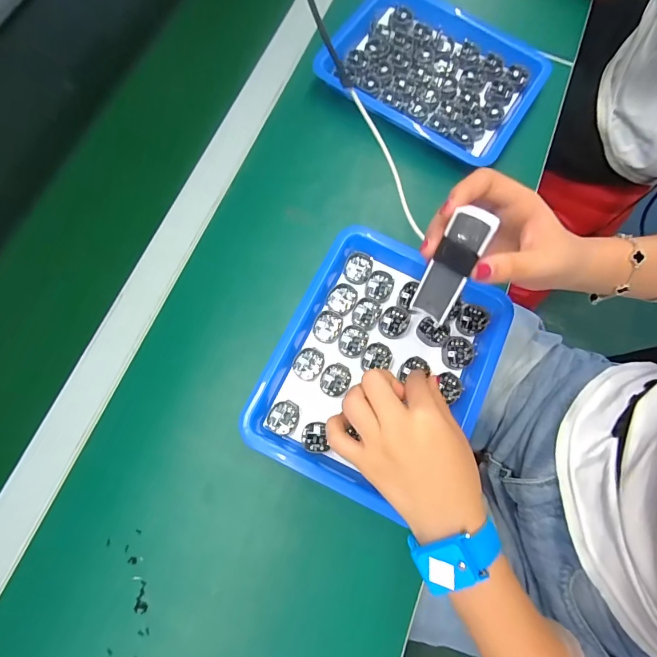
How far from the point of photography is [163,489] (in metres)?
0.324

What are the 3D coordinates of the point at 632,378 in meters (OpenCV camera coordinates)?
(0.305, 0.050, 0.395)

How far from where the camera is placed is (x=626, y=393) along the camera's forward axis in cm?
37.6

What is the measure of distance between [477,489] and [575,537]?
0.541ft

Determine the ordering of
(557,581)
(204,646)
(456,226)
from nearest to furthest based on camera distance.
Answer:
(456,226)
(204,646)
(557,581)

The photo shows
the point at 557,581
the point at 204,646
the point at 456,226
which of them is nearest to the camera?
the point at 456,226

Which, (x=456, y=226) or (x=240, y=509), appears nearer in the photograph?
(x=456, y=226)

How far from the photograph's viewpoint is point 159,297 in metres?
0.372

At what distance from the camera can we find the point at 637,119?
56.8 centimetres

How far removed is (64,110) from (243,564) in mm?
1245

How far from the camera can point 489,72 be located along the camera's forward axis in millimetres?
440

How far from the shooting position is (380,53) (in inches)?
17.13

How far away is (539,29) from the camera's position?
537 mm

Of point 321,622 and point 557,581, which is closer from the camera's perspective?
point 321,622

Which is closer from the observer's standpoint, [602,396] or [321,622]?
[321,622]

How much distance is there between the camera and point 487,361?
1.179 feet

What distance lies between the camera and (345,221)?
397 millimetres

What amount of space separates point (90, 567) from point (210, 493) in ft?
0.327

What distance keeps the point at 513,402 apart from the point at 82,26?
4.412 feet

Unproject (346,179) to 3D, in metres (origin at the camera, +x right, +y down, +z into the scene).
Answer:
(0.019, -0.158, 0.416)

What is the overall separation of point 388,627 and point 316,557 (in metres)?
0.071

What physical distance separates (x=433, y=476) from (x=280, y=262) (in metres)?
0.234

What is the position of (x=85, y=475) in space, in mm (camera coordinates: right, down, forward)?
(-201, 121, 325)
